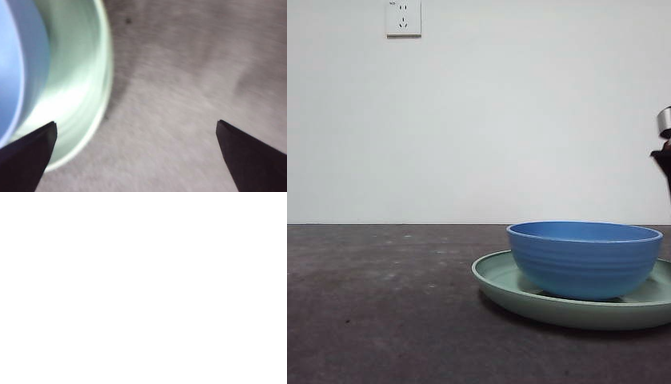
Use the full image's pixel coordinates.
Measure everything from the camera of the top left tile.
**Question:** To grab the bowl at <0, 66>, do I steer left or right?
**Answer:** left

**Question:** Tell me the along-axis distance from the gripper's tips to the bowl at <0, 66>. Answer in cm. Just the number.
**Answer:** 6.3

